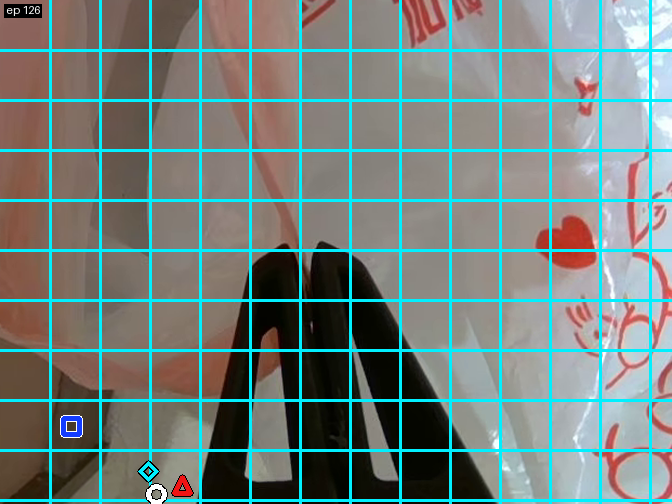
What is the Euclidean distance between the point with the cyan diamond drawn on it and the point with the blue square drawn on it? approx 5.9 centimeters
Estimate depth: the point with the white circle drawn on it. Roughly 36.4 centimeters.
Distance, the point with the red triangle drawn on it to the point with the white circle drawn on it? Just about 1.8 centimeters.
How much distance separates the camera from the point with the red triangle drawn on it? Roughly 35.8 centimeters.
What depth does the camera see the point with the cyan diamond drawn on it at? The depth is 36.2 centimeters.
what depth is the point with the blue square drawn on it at Depth: 32.1 centimeters.
